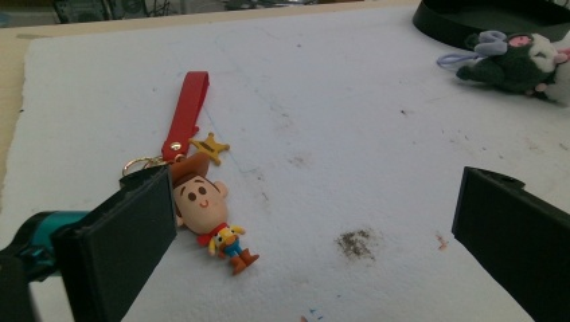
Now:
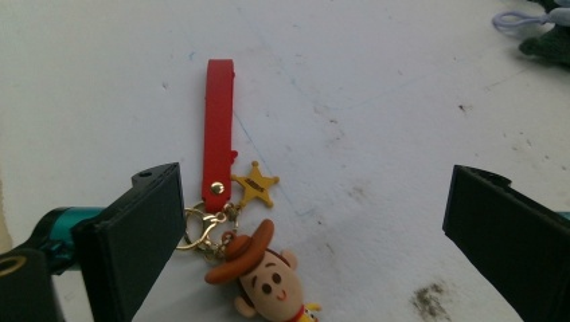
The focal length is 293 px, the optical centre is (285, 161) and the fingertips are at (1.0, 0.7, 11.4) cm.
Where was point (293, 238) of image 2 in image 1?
[233, 186]
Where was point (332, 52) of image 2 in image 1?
[293, 75]
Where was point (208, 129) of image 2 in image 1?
[178, 110]
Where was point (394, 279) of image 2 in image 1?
[322, 223]
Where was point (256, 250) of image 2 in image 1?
[188, 168]
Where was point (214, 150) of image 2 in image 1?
[179, 124]
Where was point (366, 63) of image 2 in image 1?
[320, 82]
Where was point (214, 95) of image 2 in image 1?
[187, 92]
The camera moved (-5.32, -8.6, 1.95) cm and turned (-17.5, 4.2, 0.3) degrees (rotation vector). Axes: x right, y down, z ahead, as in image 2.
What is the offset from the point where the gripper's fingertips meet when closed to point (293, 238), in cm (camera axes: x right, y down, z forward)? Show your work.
In image 1: (233, 186)
Lens distortion: small
Without the rotation = (233, 186) rotated by (17.5, -4.2, -0.3) degrees = (209, 95)
Parallax in y = 95 - 238 = -143 px
Pixels from centre = 95 - 161 = -66 px
Depth = (focal length × move down - pixels from centre × move ahead) / parallax = (293 × (-8.6) - (-66) × 1.95) / (-143) = (-2519.8 - (-128.7)) / (-143) = -2391.1 / (-143) = 16.7 cm
Right of the camera = (x - centre x) × depth / focal length = (293 - 285) × 16.7 / 293 = 0.5 cm
Down from the camera = (y - centre y) × depth / focal length = (238 - 161) × 16.7 / 293 = 4.4 cm
From the fingertips = (right, down, depth) - fingertips = (0.5, 4.4, 16.7) - (1.0, 0.7, 11.4) = (-0.5, 3.7, 5.3) cm
Between the fingers? no
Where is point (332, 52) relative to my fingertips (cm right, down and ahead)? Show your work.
In image 1: (293, 75)
Lens distortion: small
Without the rotation = (293, 75) rotated by (17.5, -4.2, -0.3) degrees = (270, -36)
Parallax in y = -36 - 52 = -88 px
Pixels from centre = -36 - 161 = -197 px
Depth = (focal length × move down - pixels from centre × move ahead) / parallax = (293 × (-8.6) - (-197) × 1.95) / (-88) = (-2519.8 - (-384.15)) / (-88) = -2135.65 / (-88) = 24.3 cm
Right of the camera = (x - centre x) × depth / focal length = (332 - 285) × 24.3 / 293 = 3.9 cm
Down from the camera = (y - centre y) × depth / focal length = (52 - 161) × 24.3 / 293 = -9.0 cm
From the fingertips = (right, down, depth) - fingertips = (3.9, -9.0, 24.3) - (1.0, 0.7, 11.4) = (2.9, -9.7, 12.9) cm
Between the fingers? no
